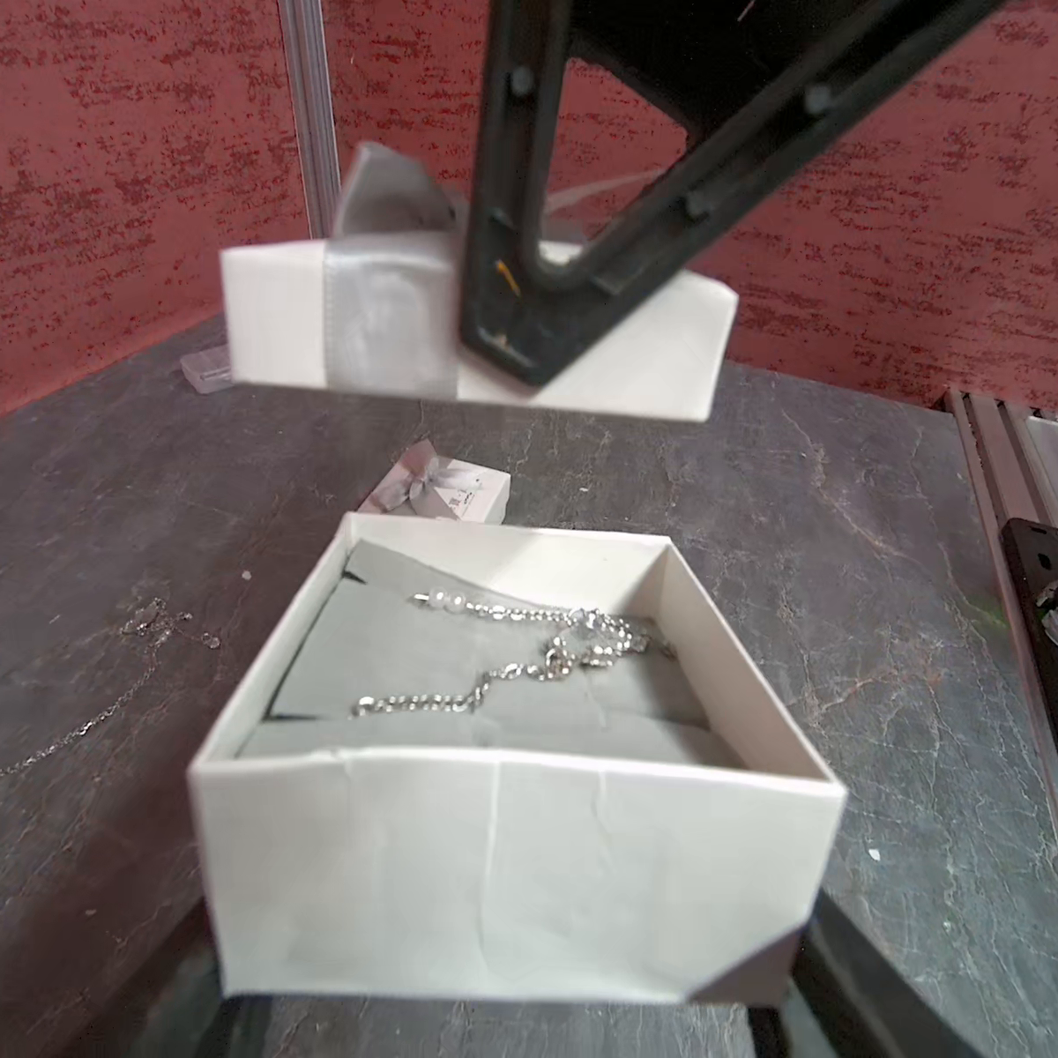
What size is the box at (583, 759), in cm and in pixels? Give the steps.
True span ≈ 7.1 cm
Opposite edges: (199, 752), (825, 765)
Apparent span = sqrt((825 - 199)^2 + (765 - 752)^2) = 626 px
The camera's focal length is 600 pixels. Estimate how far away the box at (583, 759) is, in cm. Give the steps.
Depth = focal length * true span / apparent span = 600 * 7.1 / 626 = 6.8 cm
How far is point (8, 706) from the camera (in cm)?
28.5
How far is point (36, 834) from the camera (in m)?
0.245
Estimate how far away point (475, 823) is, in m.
0.065
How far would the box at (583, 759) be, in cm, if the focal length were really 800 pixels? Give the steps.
Depth = focal length * true span / apparent span = 800 * 7.1 / 626 = 9.1 cm
